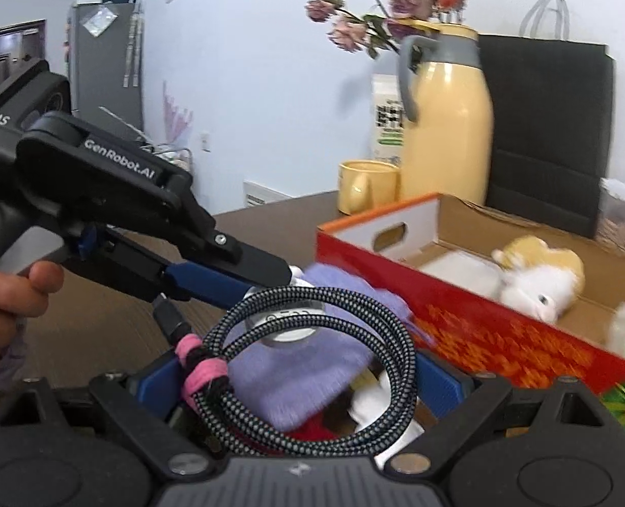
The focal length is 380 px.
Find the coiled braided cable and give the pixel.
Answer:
(316, 354)

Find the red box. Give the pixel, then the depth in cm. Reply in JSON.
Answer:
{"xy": [504, 349], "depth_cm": 22.1}

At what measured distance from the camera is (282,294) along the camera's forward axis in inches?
6.03

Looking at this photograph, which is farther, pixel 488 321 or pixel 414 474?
pixel 488 321

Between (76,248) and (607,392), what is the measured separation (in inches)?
12.49

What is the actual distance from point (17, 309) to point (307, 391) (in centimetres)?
14.6

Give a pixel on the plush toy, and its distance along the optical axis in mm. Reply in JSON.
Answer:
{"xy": [540, 278], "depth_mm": 305}

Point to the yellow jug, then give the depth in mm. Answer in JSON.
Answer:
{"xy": [448, 120], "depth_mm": 482}

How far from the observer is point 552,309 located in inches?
11.19

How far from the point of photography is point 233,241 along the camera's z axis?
0.179m

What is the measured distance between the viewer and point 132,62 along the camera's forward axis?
2.286m

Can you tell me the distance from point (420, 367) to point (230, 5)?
5.236 ft

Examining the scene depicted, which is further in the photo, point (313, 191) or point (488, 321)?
point (313, 191)

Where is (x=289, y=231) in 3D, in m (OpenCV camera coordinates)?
(-0.031, -0.031, 0.527)

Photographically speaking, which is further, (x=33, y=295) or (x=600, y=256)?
(x=600, y=256)

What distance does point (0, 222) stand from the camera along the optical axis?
141 millimetres

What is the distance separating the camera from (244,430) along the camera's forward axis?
10.1 cm

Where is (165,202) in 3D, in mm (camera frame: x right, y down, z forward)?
(-60, -21, 146)

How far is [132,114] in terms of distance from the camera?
2.421 meters

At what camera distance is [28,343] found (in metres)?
0.271

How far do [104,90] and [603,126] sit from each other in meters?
2.830
